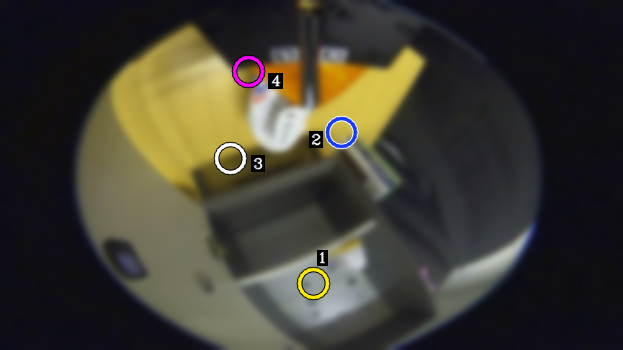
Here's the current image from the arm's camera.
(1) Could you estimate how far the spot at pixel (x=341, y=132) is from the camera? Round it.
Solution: The spot at pixel (x=341, y=132) lies at roughly 48 centimetres from the camera.
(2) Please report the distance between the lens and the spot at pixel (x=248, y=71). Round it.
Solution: By my estimate, the spot at pixel (x=248, y=71) is 21 centimetres from the camera.
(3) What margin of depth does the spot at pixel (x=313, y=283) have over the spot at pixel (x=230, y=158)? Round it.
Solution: The depth gap between the spot at pixel (x=230, y=158) and the farther spot at pixel (x=313, y=283) is 6 centimetres.
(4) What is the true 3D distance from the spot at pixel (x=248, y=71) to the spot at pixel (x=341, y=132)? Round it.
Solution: The direct distance between the spot at pixel (x=248, y=71) and the spot at pixel (x=341, y=132) works out to 34 centimetres.
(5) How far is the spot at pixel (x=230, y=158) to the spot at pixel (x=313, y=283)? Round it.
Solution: A straight line from the spot at pixel (x=230, y=158) to the spot at pixel (x=313, y=283) would be 52 centimetres long.
